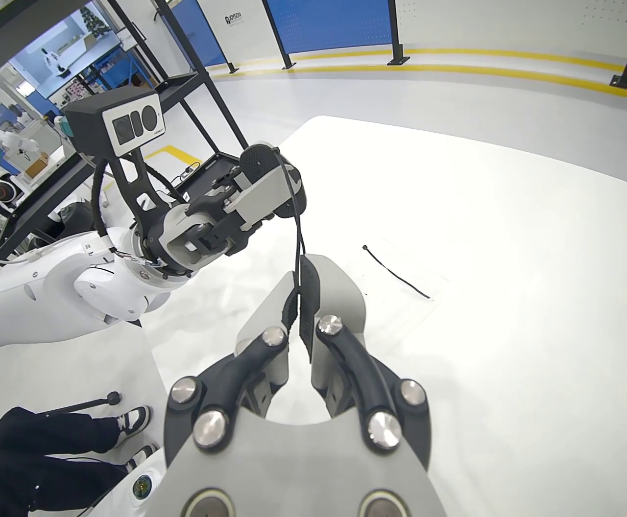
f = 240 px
**Which has the larger depth value, the spot at x=448, y=353 or the spot at x=285, y=203?**
the spot at x=448, y=353

**does the spot at x=390, y=333 sit closer to the lens than the spot at x=445, y=15 does**
yes

**Between the spot at x=390, y=333 and the spot at x=430, y=167, what's the distance, in cm?**
27.8 centimetres

**Estimate, in the real 3D scene, the distance from the spot at x=285, y=203 to the spot at x=448, y=353. I need it in cm.**
21.5 centimetres

